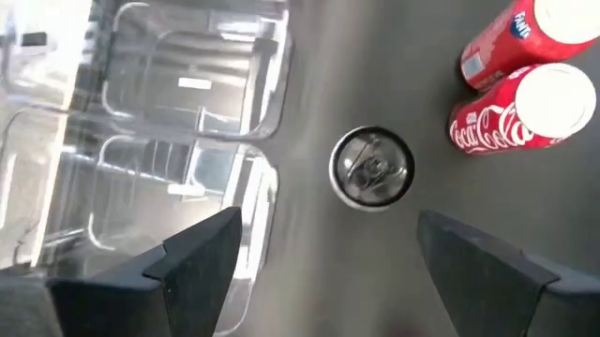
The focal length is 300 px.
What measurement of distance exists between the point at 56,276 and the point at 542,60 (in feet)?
1.855

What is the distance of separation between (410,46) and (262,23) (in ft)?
0.584

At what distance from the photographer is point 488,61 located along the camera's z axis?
0.940 feet

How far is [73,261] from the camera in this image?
38.8 cm

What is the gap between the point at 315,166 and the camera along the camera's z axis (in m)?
0.362

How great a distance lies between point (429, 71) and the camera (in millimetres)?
350

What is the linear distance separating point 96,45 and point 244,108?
204mm

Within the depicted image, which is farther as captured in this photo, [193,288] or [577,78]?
[577,78]

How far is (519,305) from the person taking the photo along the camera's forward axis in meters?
0.063

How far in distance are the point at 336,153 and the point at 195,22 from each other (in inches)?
9.33

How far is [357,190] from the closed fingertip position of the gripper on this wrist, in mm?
253

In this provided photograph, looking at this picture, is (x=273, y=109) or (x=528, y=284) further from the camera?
(x=273, y=109)

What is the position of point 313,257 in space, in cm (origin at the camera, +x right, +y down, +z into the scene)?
(1.3, 10.3, 36.1)

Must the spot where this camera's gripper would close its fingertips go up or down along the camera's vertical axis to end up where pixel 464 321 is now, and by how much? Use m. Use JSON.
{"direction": "down", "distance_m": 0.022}

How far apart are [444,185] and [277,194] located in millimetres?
194

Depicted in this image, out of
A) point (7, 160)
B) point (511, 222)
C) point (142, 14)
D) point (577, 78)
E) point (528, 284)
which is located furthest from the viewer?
point (142, 14)

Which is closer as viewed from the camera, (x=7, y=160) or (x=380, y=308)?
(x=7, y=160)

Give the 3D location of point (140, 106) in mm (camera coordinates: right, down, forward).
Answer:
(-205, -82, 379)

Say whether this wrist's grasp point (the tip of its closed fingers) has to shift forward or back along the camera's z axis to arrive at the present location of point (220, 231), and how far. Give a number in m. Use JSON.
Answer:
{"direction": "back", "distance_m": 0.025}

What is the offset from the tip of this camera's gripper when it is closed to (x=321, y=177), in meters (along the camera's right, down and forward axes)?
(0.011, -0.012, 0.252)

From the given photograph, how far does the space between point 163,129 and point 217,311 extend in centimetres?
33.9

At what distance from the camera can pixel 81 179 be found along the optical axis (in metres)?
0.382

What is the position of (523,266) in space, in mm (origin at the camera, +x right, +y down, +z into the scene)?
(48, 21, 65)

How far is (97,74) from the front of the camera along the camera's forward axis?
37.9 centimetres

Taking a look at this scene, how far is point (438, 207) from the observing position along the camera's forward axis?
0.347 m

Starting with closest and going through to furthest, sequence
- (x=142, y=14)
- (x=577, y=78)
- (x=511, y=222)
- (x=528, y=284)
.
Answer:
(x=528, y=284) < (x=577, y=78) < (x=511, y=222) < (x=142, y=14)

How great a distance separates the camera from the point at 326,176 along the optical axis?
1.183 ft
